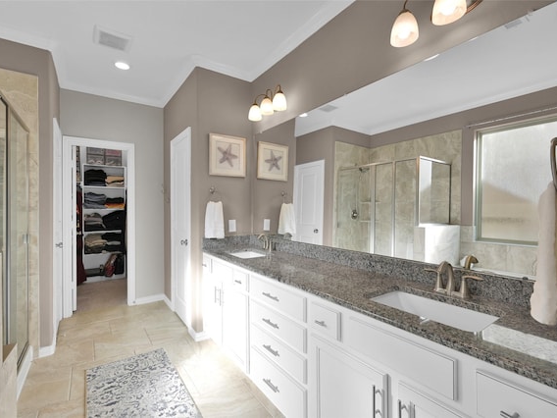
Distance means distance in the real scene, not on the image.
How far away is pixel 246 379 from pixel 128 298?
2.22 metres

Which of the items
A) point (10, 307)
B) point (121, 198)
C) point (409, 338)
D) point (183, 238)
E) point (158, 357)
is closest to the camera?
point (409, 338)

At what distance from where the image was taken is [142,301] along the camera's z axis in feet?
11.9

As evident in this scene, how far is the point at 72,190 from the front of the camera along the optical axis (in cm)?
326

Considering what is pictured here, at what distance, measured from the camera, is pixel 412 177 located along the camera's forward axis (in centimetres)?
163

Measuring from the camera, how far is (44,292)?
2.44 metres

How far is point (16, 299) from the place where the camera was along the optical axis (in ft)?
6.87

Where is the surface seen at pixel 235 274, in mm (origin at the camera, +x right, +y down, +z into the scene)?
(-334, 508, 2155)

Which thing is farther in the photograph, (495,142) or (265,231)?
(265,231)

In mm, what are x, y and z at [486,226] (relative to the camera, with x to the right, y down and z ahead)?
(970, 81, 1319)

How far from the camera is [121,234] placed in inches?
198

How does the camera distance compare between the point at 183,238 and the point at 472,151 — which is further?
the point at 183,238

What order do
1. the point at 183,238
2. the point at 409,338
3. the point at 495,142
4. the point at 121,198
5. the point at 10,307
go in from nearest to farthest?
the point at 409,338, the point at 495,142, the point at 10,307, the point at 183,238, the point at 121,198

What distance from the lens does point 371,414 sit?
44.8 inches

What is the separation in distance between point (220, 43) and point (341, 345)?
8.31 ft

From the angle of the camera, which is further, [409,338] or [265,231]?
[265,231]

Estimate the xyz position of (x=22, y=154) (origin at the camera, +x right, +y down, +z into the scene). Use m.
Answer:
(-2.11, -0.45, 2.24)

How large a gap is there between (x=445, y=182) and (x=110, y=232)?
522cm

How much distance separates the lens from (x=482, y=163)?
4.40ft

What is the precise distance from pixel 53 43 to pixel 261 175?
2.18m

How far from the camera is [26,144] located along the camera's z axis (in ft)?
7.60

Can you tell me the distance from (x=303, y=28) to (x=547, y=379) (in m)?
2.46

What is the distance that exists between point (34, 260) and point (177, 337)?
1.44 metres
